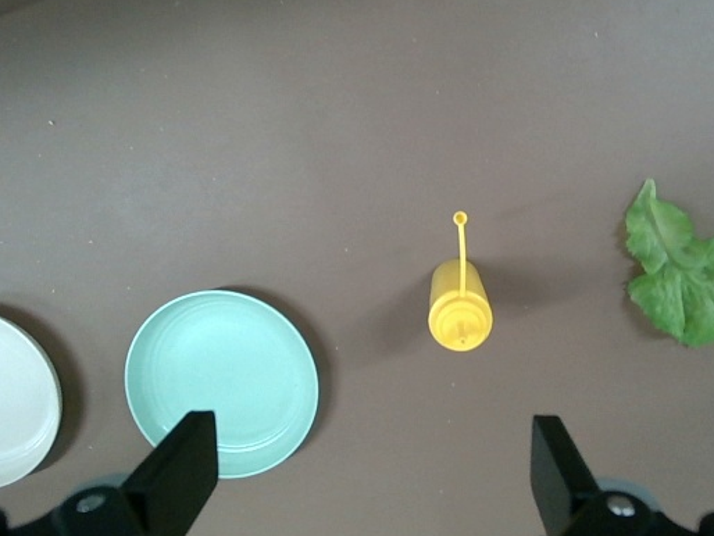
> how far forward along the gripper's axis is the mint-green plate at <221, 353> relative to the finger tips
about 15.1 inches
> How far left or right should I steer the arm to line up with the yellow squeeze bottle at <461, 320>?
1.9 inches right
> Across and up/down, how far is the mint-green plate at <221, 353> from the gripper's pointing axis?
7.3 inches left and 4.4 inches down
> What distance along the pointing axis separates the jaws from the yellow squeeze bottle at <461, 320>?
about 8.8 inches
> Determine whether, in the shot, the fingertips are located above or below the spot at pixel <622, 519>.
above
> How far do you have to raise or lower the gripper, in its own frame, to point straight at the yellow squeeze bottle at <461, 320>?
1.2 inches down
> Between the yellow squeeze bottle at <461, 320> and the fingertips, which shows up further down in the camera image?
the fingertips
